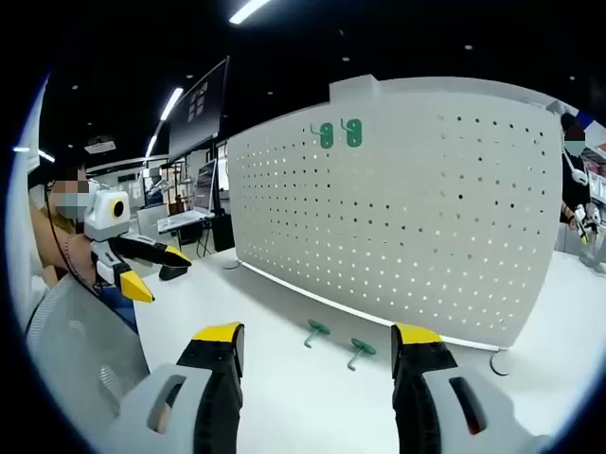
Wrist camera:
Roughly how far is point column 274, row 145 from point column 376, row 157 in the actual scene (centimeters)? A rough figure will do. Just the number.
22

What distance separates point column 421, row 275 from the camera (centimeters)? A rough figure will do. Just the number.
26

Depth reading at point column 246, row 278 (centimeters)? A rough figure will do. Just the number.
50

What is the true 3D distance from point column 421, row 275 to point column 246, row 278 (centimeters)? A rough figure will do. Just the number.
41

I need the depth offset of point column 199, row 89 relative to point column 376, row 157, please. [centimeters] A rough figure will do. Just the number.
35

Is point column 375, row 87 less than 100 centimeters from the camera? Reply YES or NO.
NO

